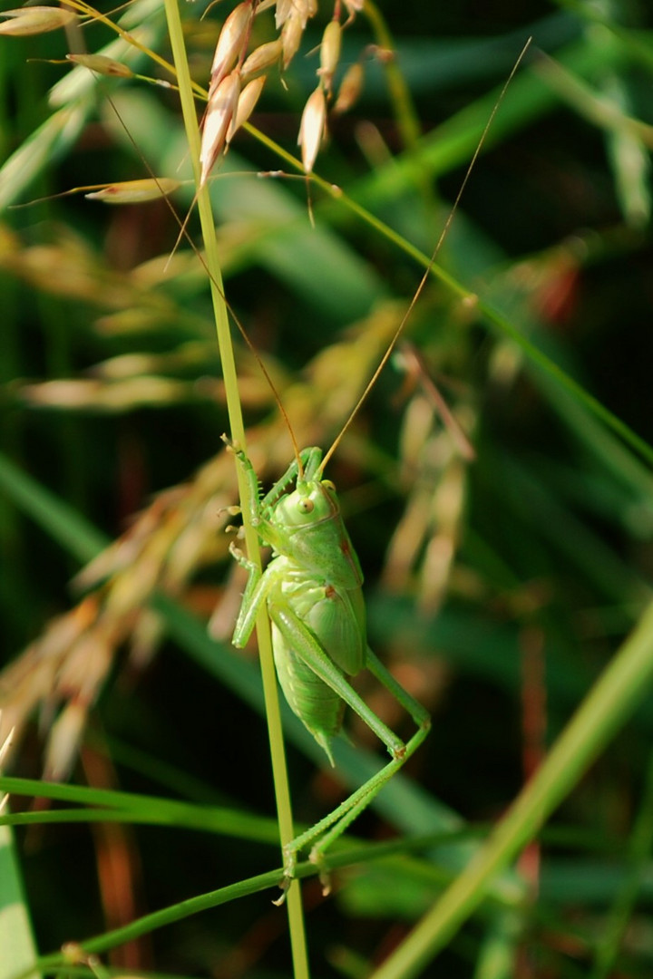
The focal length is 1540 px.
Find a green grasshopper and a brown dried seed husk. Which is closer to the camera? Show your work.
Green grasshopper: at (323, 605), depth: about 16.0 cm
Brown dried seed husk: at (219, 121), depth: about 12.6 cm
Comparison: 12.6 < 16.0
Answer: brown dried seed husk
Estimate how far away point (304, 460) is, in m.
0.161
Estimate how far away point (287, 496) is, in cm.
15.8
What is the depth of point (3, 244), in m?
0.192
